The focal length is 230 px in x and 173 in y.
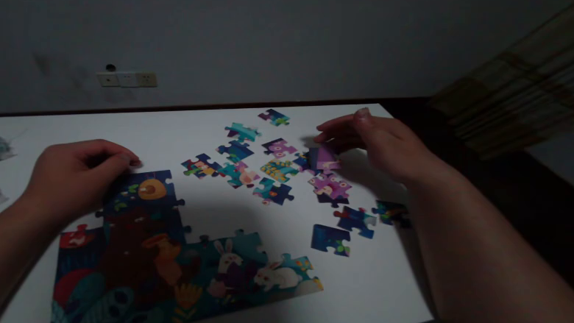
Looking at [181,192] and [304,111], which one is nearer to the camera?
[181,192]

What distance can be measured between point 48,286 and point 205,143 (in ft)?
0.961

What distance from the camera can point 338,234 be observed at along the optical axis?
1.011 feet

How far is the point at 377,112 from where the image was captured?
1.801ft

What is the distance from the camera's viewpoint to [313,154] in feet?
1.230

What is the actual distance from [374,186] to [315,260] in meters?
0.176

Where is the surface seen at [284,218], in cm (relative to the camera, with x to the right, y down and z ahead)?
(-0.4, 9.8, 29.8)

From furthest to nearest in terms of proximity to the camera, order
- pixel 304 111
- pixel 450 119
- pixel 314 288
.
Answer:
pixel 450 119 > pixel 304 111 > pixel 314 288

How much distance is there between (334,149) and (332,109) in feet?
0.654

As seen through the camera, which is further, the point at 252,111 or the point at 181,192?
the point at 252,111

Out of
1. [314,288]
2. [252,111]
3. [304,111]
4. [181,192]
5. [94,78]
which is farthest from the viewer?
[94,78]

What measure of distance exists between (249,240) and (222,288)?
72 millimetres

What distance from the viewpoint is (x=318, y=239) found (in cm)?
29.2

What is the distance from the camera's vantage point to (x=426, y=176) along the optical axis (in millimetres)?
295

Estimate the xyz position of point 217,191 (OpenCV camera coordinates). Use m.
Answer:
(-0.093, 0.053, 0.293)

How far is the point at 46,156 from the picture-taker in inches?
6.66

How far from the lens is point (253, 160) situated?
0.351m

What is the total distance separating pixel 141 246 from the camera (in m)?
0.209

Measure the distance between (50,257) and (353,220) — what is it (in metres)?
0.367

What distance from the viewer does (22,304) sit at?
0.136 metres

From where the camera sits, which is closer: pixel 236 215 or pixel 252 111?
pixel 236 215

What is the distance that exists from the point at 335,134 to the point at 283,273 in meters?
0.264

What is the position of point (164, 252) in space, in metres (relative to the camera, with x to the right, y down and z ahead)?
(-0.132, 0.133, 0.214)
